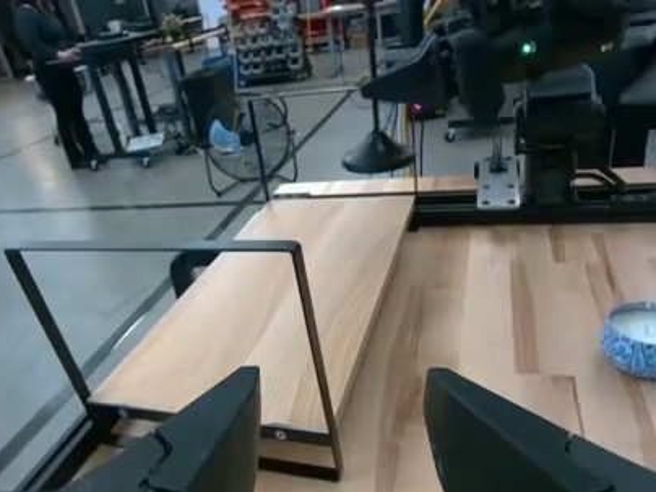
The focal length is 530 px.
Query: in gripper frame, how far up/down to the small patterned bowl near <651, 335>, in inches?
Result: The up/down move of the end effector in its own frame that lines it up with the small patterned bowl near <651, 335> is 4.1 inches down.
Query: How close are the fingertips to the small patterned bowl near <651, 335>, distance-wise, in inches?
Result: The fingertips are 15.0 inches from the small patterned bowl near <651, 335>.
